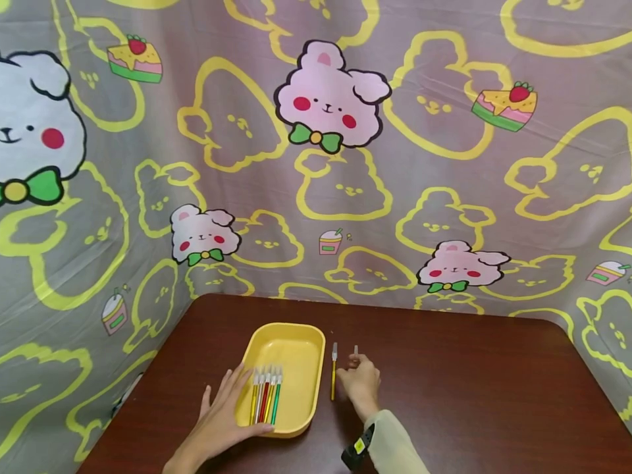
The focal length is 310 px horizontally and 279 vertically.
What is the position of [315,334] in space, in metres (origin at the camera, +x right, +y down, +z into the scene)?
(0.000, 0.240, 0.690)

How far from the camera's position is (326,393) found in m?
0.65

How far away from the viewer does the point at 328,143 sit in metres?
0.59

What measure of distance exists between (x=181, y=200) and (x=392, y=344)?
0.62 metres

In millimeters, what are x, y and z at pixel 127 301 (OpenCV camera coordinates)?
(-320, 123, 562)

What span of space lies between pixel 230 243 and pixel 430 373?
57.8cm

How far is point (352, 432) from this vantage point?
0.59 meters

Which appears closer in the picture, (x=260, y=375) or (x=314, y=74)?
(x=314, y=74)

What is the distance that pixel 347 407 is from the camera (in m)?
0.63

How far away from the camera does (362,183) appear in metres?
0.61

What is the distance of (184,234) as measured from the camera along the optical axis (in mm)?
772

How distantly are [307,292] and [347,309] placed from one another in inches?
4.76

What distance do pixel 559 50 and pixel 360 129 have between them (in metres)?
0.30

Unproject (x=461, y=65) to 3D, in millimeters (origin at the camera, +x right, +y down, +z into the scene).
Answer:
(215, -281, 442)

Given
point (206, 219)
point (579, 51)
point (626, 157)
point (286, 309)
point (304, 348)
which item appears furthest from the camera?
point (286, 309)

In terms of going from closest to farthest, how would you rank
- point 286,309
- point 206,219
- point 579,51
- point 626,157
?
point 579,51 → point 626,157 → point 206,219 → point 286,309

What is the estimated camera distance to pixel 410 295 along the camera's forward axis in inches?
31.45

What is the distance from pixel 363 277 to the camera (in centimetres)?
79.3

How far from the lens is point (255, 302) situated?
89.4 cm

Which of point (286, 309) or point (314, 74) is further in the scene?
point (286, 309)

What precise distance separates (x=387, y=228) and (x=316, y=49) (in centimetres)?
38.5

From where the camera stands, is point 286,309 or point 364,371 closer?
point 364,371

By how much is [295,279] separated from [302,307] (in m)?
0.11
